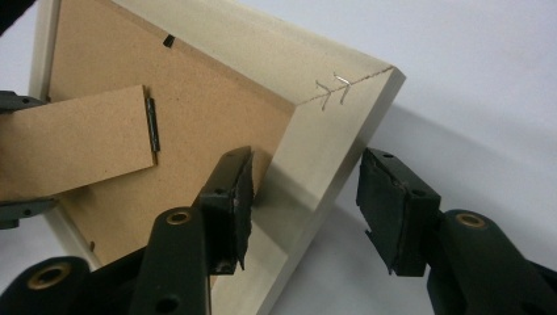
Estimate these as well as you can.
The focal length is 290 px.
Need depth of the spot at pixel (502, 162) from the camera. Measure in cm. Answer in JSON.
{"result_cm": 16.2}
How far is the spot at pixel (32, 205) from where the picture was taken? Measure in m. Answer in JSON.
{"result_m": 0.183}
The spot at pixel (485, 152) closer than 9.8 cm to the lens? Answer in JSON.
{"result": false}
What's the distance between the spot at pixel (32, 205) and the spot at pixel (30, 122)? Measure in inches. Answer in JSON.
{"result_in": 2.1}
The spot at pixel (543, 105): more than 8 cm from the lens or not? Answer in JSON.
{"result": true}
